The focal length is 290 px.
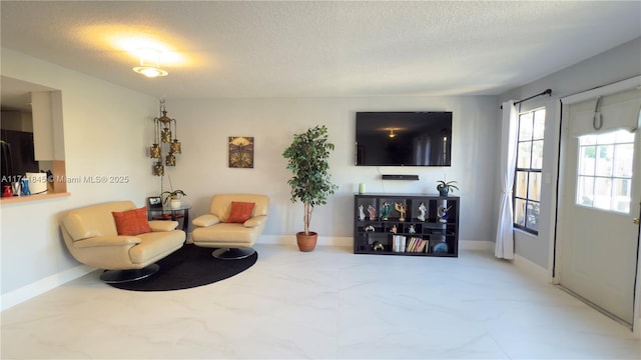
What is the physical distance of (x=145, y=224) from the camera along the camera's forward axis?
372cm

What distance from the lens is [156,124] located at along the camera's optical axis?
15.7 feet

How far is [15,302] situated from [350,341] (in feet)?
10.3

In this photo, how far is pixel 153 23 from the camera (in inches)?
86.0

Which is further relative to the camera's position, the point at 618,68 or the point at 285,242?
the point at 285,242

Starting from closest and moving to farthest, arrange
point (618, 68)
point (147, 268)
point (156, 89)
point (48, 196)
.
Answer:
1. point (618, 68)
2. point (48, 196)
3. point (147, 268)
4. point (156, 89)

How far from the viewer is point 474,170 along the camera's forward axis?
4520 millimetres

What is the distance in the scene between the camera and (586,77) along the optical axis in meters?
2.88

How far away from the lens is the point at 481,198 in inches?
178

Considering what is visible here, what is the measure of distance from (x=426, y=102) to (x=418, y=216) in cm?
177

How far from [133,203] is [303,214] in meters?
2.51

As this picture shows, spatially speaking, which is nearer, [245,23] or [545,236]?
[245,23]

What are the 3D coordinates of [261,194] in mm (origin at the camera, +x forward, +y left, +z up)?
(4828, 975, -242)

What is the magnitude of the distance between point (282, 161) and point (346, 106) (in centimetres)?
135

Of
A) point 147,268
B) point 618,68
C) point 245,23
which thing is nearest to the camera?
point 245,23

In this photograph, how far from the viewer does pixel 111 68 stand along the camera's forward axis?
3264 mm

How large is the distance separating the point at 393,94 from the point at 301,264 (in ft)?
9.33

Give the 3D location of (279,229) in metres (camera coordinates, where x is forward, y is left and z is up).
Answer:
(4.85, 0.68, -0.83)

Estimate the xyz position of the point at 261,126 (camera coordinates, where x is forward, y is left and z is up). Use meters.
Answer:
(4.78, 0.97, 0.88)

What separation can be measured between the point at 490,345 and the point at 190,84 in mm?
4315

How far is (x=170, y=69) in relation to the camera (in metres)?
3.29

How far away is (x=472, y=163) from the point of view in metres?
4.52

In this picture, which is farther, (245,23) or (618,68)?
(618,68)
